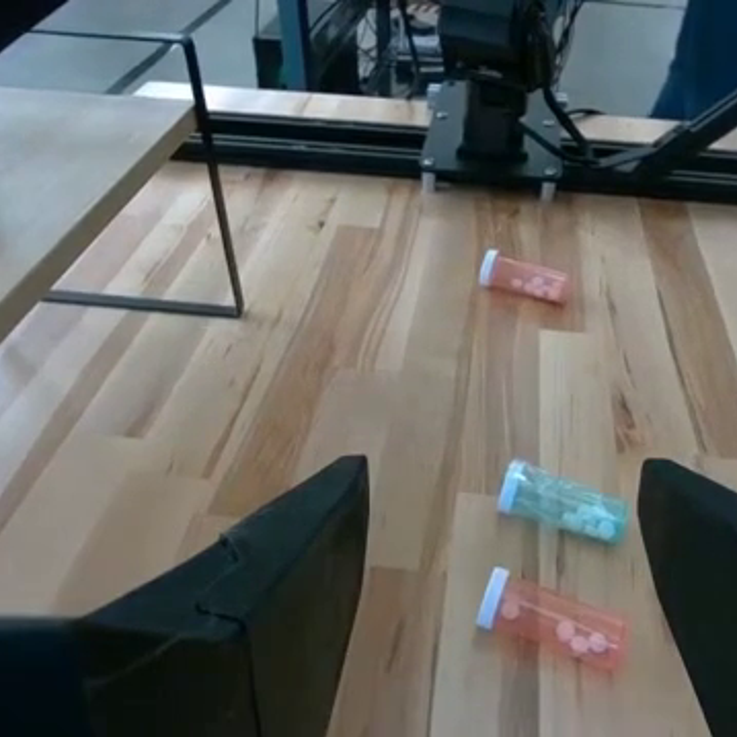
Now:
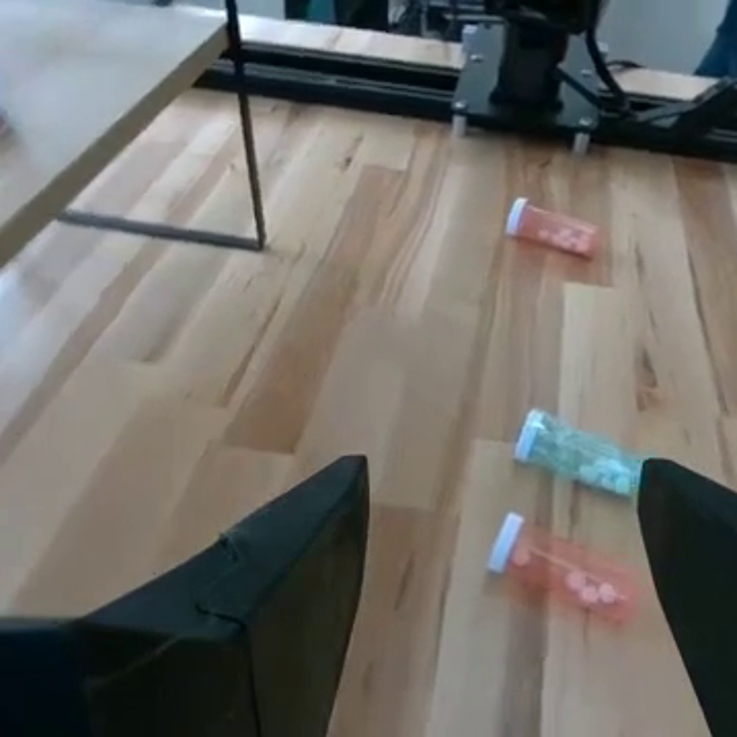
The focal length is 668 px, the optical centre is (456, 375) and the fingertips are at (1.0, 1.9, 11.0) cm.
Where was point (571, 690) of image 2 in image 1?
[567, 736]
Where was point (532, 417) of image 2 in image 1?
[513, 468]
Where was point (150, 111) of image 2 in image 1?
[124, 196]
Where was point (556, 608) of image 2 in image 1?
[547, 660]
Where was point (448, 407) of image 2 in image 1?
[430, 463]
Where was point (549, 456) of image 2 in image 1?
[532, 507]
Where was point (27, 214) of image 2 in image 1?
[5, 307]
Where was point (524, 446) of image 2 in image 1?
[507, 498]
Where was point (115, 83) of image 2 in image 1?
[88, 172]
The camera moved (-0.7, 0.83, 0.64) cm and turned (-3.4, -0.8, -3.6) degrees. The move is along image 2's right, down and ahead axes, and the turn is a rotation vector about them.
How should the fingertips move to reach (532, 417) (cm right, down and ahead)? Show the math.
Same point in image 1: (513, 468)
Lens distortion: small
With the camera's turn undone = (513, 468) rotated by (3.4, 0.8, 3.6) degrees = (517, 432)
Parallax in x = 517 - 532 = -15 px
Pixels from centre = 517 - 456 = 61 px
Depth = (focal length · move right - pixels from centre · move ahead) / parallax = (668 · (-0.7) - 61 · 0.64) / (-15) = (-467.6 - 39.04) / (-15) = -506.64 / (-15) = 33.8 cm
Right of the camera = (x - centre x) · depth / focal length = (532 - 456) · 33.8 / 668 = 3.8 cm
Down from the camera = (y - centre y) · depth / focal length = (417 - 375) · 33.8 / 668 = 2.1 cm
From the fingertips = (right, down, depth) - fingertips = (3.8, 2.1, 33.8) - (1.0, 1.9, 11.0) = (2.8, 0.2, 22.8) cm
If I closed now, would that point be between the fingertips? no
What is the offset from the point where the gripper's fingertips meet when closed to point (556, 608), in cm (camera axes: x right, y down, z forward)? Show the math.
Same point in image 1: (547, 660)
Lens distortion: small
With the camera's turn undone = (547, 660) rotated by (3.4, 0.8, 3.6) degrees = (538, 620)
Parallax in x = 538 - 556 = -18 px
Pixels from centre = 538 - 456 = 82 px
Depth = (focal length · move right - pixels from centre · move ahead) / parallax = (668 · (-0.7) - 82 · 0.64) / (-18) = (-467.6 - 52.48) / (-18) = -520.08 / (-18) = 28.9 cm
Right of the camera = (x - centre x) · depth / focal length = (556 - 456) · 28.9 / 668 = 4.3 cm
Down from the camera = (y - centre y) · depth / focal length = (608 - 375) · 28.9 / 668 = 10.1 cm
From the fingertips = (right, down, depth) - fingertips = (4.3, 10.1, 28.9) - (1.0, 1.9, 11.0) = (3.3, 8.2, 17.9) cm
If I closed now, would that point be between the fingertips? no
